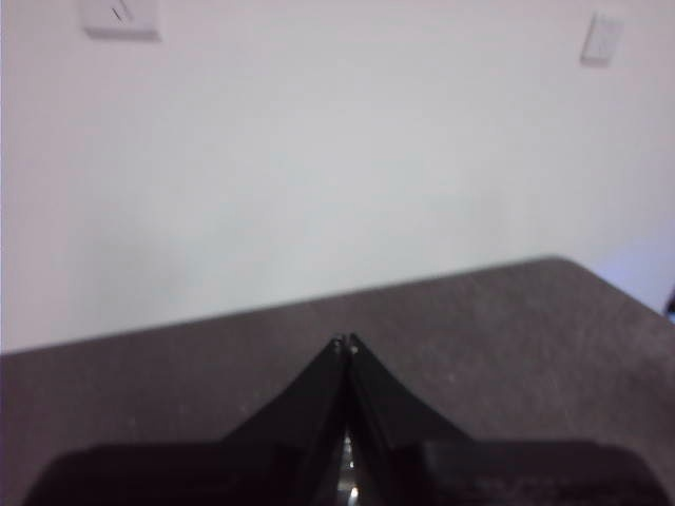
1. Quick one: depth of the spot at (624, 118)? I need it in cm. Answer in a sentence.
The distance between the camera and the spot at (624, 118) comes out to 103.3 cm.
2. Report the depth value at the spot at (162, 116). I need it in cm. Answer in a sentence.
From where the picture was taken, the spot at (162, 116) is about 66.2 cm away.
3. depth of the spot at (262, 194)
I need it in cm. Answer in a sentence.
The spot at (262, 194) sits 78.5 cm from the camera.
